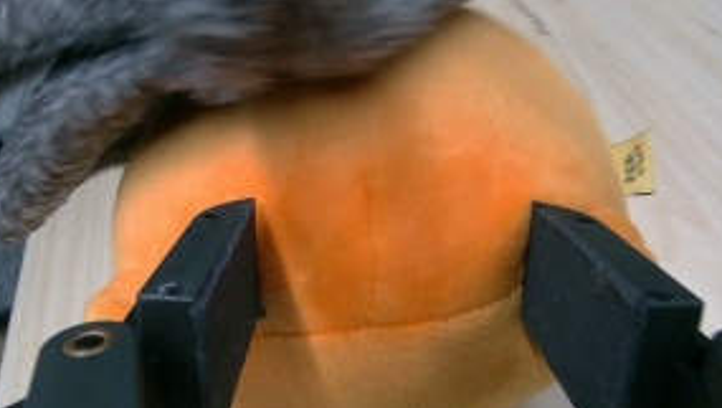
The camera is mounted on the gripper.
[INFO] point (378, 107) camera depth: 8.9 centimetres
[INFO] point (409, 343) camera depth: 9.2 centimetres
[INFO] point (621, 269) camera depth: 7.3 centimetres
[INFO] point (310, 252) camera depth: 9.0 centimetres
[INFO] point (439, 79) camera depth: 9.1 centimetres
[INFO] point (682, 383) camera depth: 6.8 centimetres
